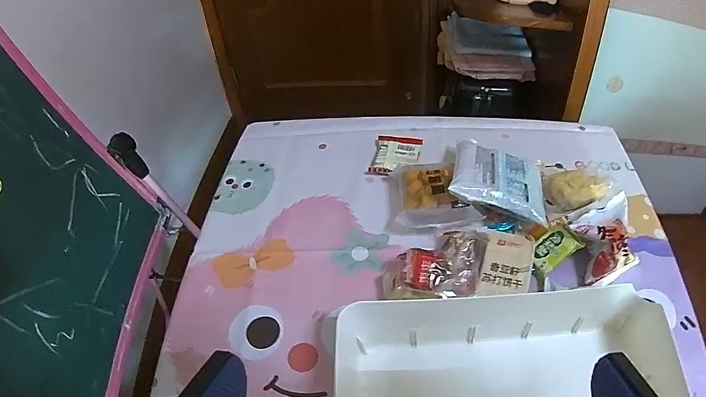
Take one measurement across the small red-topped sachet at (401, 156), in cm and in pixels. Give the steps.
Real size ~ 6.8 cm
Edges: (374, 155), (419, 157)
Size in the image = sqrt((419 - 374)**2 + (157 - 155)**2) = 45 px
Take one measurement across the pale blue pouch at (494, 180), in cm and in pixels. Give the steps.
Real size ~ 12.1 cm
Edges: (454, 167), (543, 196)
Size in the image = sqrt((543 - 454)**2 + (196 - 167)**2) = 94 px
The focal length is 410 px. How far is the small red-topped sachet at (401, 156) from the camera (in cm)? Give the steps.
Distance = focal length * real size / size in the image = 410 * 6.8 / 45 = 62.0 cm
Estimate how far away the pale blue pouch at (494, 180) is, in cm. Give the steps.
Distance = focal length * real size / size in the image = 410 * 12.1 / 94 = 52.8 cm
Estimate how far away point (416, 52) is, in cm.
148.8
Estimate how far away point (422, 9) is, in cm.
134.7
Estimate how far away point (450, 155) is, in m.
0.609
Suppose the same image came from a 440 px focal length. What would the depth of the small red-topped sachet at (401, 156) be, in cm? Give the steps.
Distance = focal length * real size / size in the image = 440 * 6.8 / 45 = 66.5 cm
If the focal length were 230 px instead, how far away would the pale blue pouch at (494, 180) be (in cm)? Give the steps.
Distance = focal length * real size / size in the image = 230 * 12.1 / 94 = 29.6 cm
